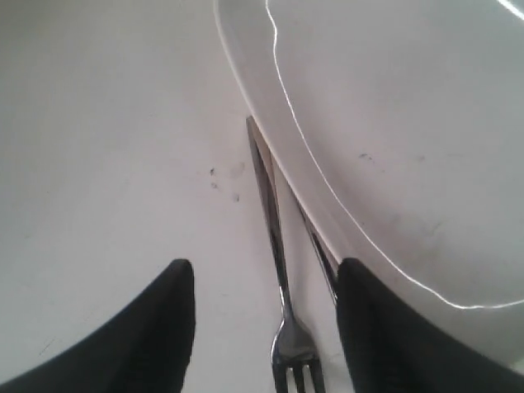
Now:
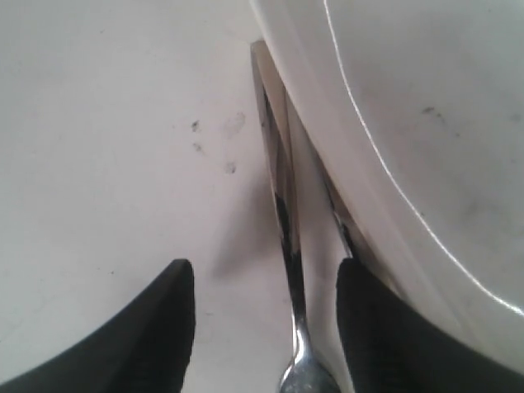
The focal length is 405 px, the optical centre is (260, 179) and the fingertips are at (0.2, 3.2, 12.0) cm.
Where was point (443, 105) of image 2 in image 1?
[374, 150]
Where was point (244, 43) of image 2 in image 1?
[242, 118]
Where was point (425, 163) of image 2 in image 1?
[362, 189]
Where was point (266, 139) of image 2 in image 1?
[259, 178]
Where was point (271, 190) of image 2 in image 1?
[263, 212]
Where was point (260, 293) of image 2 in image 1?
[257, 280]
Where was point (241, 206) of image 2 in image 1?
[243, 223]
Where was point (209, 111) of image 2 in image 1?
[220, 162]
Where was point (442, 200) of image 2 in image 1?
[374, 213]
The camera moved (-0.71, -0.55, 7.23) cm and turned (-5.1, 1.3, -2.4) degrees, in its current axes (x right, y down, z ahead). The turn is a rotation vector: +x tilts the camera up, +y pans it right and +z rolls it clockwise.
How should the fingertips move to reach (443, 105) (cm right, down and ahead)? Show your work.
Same point in image 1: (374, 150)
Lens distortion: small
Corrected for the turn = (374, 150) rotated by (5.1, -1.3, 2.4) degrees = (367, 118)
Disparity in x = 367 - 443 = -76 px
Pixels from centre = 367 - 260 = 107 px
Depth = (focal length * move right - pixels from centre * move ahead) / disparity = (405 * (-0.71) - 107 * 7.23) / (-76) = (-287.55 - 773.61) / (-76) = -1061.16 / (-76) = 14.0 cm
Right of the camera = (x - centre x) * depth / focal length = (443 - 260) * 14.0 / 405 = 6.3 cm
Down from the camera = (y - centre y) * depth / focal length = (105 - 179) * 14.0 / 405 = -2.6 cm
From the fingertips = (right, down, depth) - fingertips = (6.3, -2.6, 14.0) - (0.2, 3.2, 12.0) = (6.1, -5.8, 2.0) cm
Is that point where the fingertips would close? no
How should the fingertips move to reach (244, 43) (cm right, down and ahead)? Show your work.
Same point in image 1: (242, 118)
Lens distortion: small
Corrected for the turn = (242, 118) rotated by (5.1, -1.3, 2.4) degrees = (236, 80)
Disparity in y = 80 - 43 = 37 px
Pixels from centre = 80 - 179 = -99 px
Depth = (focal length * move down - pixels from centre * move ahead) / disparity = (405 * (-0.55) - (-99) * 7.23) / 37 = (-222.75 - (-715.77)) / 37 = 493.02 / 37 = 13.3 cm
Right of the camera = (x - centre x) * depth / focal length = (244 - 260) * 13.3 / 405 = -0.5 cm
Down from the camera = (y - centre y) * depth / focal length = (43 - 179) * 13.3 / 405 = -4.5 cm
From the fingertips = (right, down, depth) - fingertips = (-0.5, -4.5, 13.3) - (0.2, 3.2, 12.0) = (-0.7, -7.7, 1.3) cm
Is that point where the fingertips would close? no
